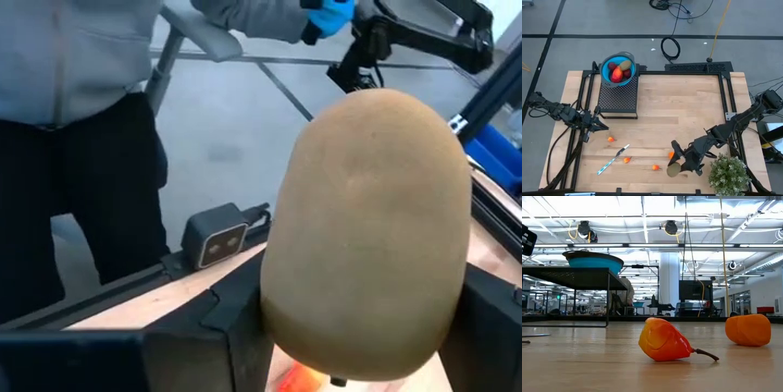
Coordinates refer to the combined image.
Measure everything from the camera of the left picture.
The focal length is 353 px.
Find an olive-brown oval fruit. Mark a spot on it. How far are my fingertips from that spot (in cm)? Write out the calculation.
Where the fingertips would meet: at (346, 258), depth ≈ 10.9 cm
Olive-brown oval fruit: at (365, 227), depth ≈ 7.3 cm
Ahead = object depth − fingertip depth = 7.3 − 10.9 = -3.6 cm
Right of the fingertips ≈ 0.1 cm
Down from the fingertips ≈ -1.2 cm
Total distance = √(ahead² + right² + down²) = √((-3.6)² + 0.1² + (-1.2)²) = 3.8 cm
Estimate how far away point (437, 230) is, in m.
0.074
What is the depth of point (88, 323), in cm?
24.6
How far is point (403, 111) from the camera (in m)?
0.077
